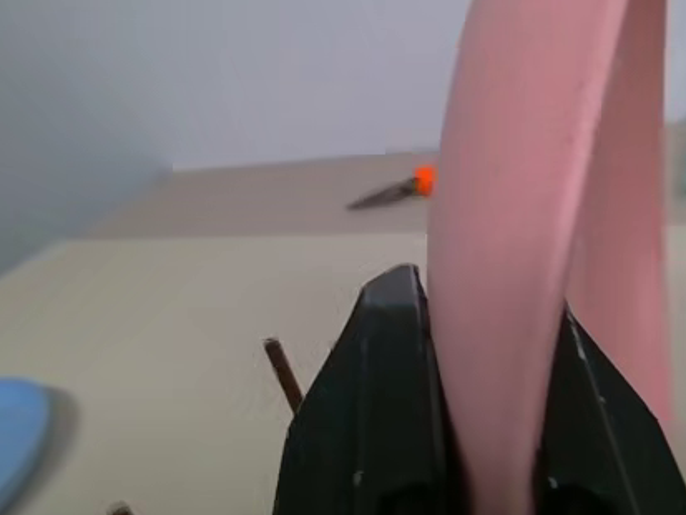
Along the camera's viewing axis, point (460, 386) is 64 millimeters out.
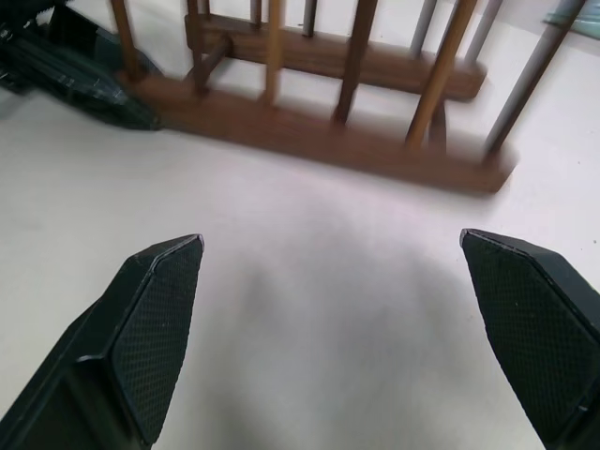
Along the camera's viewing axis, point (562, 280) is 68 millimeters out.
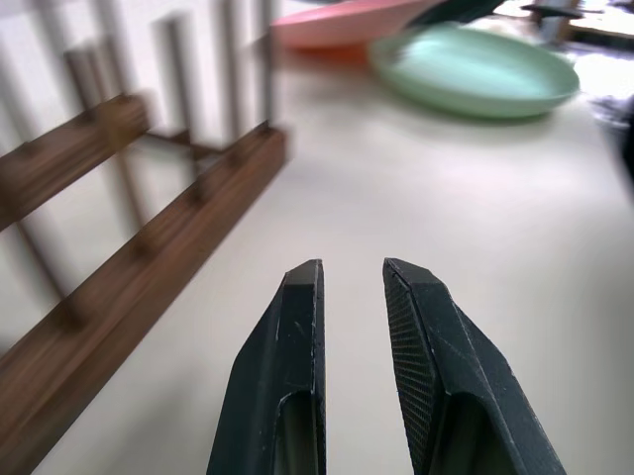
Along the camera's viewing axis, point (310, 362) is 62 millimeters out.
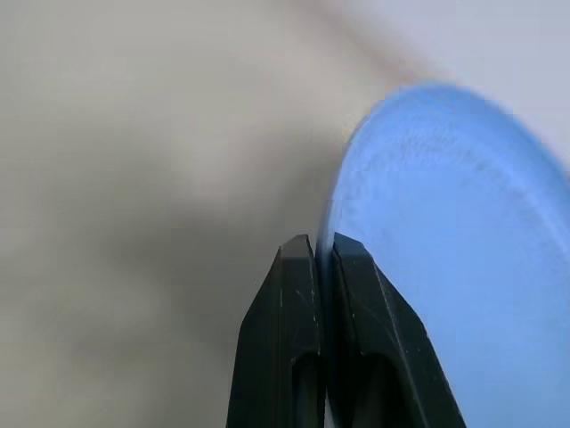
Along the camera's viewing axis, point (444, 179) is 162 millimeters out.
